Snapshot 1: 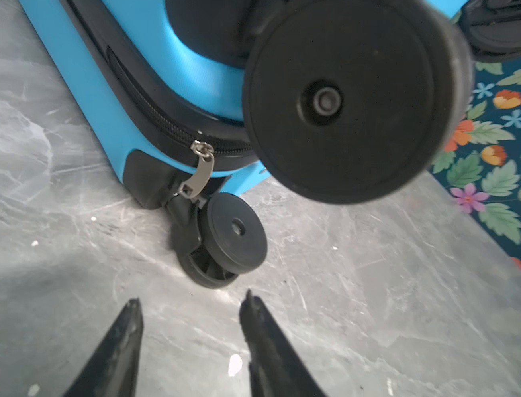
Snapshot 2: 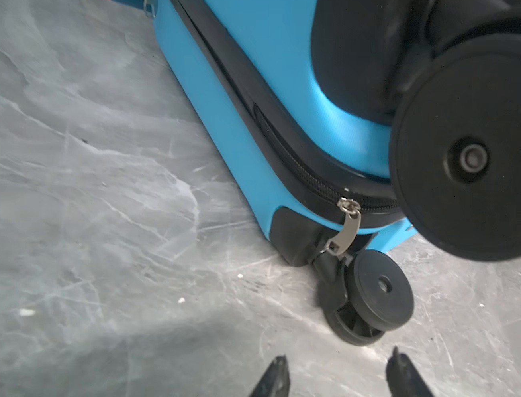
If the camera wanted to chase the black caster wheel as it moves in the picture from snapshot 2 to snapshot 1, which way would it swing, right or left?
left
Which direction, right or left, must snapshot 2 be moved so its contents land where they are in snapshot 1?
left
